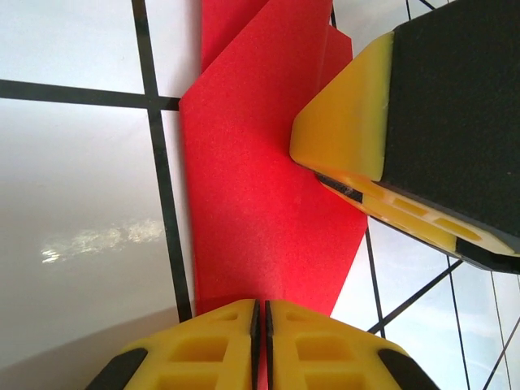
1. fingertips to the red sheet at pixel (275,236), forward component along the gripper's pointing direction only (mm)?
Roughly 21 mm.
